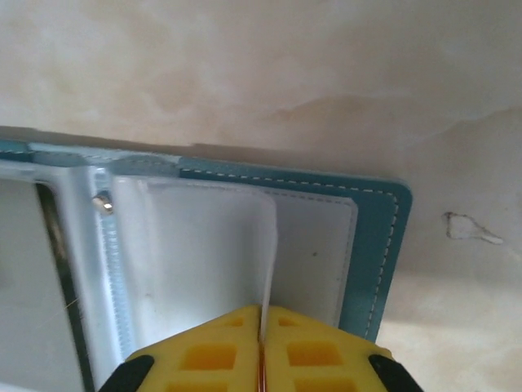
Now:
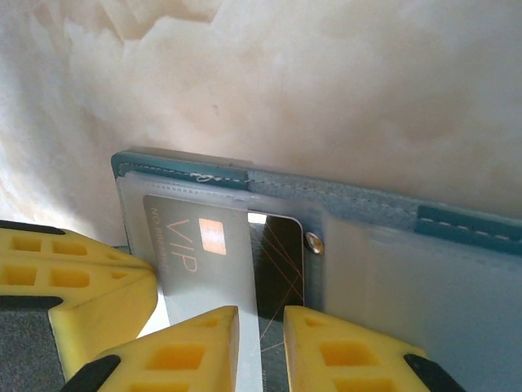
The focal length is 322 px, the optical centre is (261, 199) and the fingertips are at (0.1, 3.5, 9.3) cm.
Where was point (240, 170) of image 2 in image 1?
[21, 142]
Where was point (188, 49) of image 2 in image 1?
out of view
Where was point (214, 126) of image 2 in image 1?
out of view
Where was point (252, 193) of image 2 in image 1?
[36, 164]
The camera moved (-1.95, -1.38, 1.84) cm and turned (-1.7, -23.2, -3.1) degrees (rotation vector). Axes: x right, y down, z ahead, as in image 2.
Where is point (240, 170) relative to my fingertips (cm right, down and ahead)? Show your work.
Match in image 1: (21, 142)
Lens distortion: small
With the camera's turn undone = (21, 142) rotated by (1.7, 23.2, 3.1) degrees = (186, 135)
Parallax in x = 186 - 240 = -54 px
Pixels from centre = 186 - 261 = -75 px
Depth = (focal length * move right - pixels from centre * move ahead) / parallax = (322 * (-1.95) - (-75) * 1.84) / (-54) = (-627.9 - (-138)) / (-54) = -489.9 / (-54) = 9.1 cm
Right of the camera = (x - centre x) * depth / focal length = (240 - 261) * 9.1 / 322 = -0.6 cm
Down from the camera = (y - centre y) * depth / focal length = (170 - 199) * 9.1 / 322 = -0.8 cm
Offset = (right, down, depth) - fingertips = (-0.6, -0.8, 9.1) - (0.1, 3.5, 9.3) = (-0.7, -4.3, -0.2) cm
If I closed now, would that point be between the fingertips? no
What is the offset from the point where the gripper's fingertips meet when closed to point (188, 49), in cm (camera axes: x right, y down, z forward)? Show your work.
Match in image 1: out of view, so can't triangulate
Depth by eye ~ 8.3 cm
Right of the camera = (x - centre x) * depth / focal length = (188 - 261) * 8.3 / 322 = -1.9 cm
Down from the camera = (y - centre y) * depth / focal length = (49 - 199) * 8.3 / 322 = -3.9 cm
Offset = (right, down, depth) - fingertips = (-1.9, -3.9, 8.3) - (0.1, 3.5, 9.3) = (-2.0, -7.4, -1.0) cm
If I closed now, would that point be between the fingertips? no
